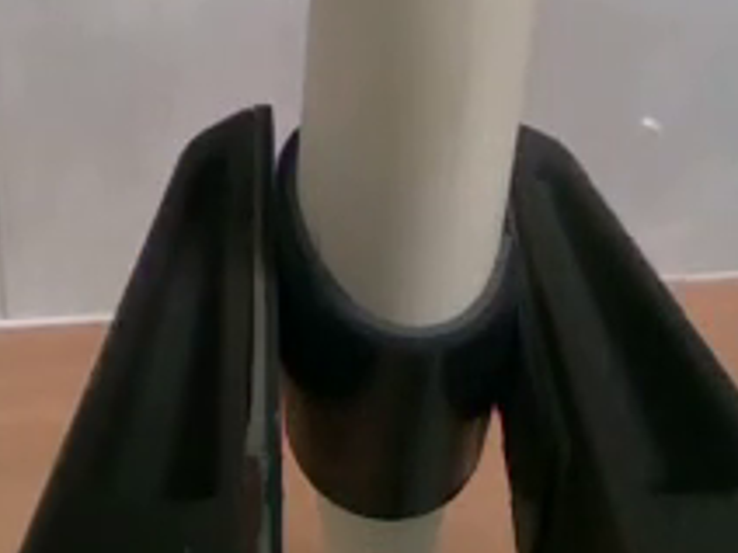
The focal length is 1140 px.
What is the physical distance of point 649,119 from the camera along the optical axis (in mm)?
804

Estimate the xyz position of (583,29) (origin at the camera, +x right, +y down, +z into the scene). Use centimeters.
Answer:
(13.8, -16.2, 74.4)

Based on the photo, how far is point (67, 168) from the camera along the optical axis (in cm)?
70.6

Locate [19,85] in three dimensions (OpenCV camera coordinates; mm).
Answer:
(-210, -115, 663)

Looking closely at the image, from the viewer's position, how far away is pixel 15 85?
66.2 cm

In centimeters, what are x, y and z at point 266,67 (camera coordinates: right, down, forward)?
(-6.5, -13.0, 69.7)

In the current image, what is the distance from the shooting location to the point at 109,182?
28.25 inches

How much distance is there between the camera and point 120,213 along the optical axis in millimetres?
732

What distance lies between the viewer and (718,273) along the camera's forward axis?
35.77 inches

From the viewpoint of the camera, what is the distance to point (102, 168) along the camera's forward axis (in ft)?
2.334

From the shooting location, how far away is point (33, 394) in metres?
0.673

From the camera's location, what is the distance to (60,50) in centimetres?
65.8
